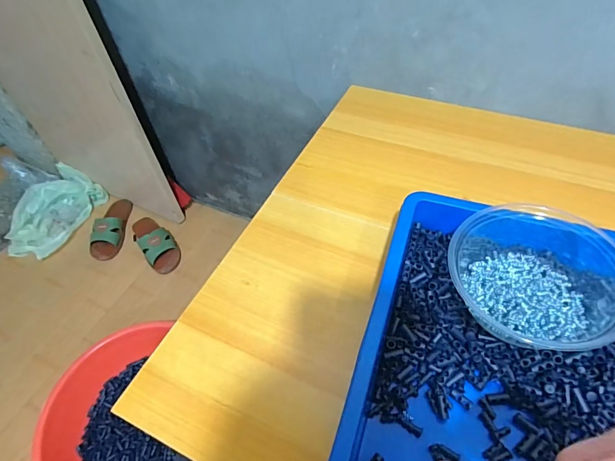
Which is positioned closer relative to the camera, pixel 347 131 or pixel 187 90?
pixel 347 131

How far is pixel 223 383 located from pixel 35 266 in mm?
942

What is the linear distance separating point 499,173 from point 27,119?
4.101 feet

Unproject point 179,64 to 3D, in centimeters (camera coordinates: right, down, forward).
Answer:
(-26.9, -35.0, 79.4)

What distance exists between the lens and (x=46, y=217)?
113.7 centimetres

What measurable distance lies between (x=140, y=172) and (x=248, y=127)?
1.333 feet

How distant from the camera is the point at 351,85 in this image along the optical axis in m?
0.66

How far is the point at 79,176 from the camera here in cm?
120.6

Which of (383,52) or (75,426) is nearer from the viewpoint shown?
(383,52)

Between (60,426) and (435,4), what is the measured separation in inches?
37.51

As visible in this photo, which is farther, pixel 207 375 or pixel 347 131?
pixel 347 131

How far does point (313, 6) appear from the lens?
23.27 inches

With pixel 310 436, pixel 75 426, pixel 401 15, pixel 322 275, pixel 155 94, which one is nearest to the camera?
pixel 310 436

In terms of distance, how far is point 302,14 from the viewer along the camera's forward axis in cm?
60.7

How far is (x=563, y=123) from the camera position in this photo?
0.56m

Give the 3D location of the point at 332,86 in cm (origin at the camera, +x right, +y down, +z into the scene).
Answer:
(4.6, -26.0, 68.1)

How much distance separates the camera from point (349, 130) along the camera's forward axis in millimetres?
574

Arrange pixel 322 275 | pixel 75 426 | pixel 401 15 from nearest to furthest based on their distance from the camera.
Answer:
1. pixel 322 275
2. pixel 401 15
3. pixel 75 426

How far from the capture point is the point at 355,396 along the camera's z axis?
0.886ft

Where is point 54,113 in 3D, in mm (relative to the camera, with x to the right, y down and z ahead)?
(-712, -329, 1061)

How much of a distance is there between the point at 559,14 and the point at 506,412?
472mm

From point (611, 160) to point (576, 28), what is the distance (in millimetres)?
181

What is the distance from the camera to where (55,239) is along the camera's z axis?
1075 millimetres
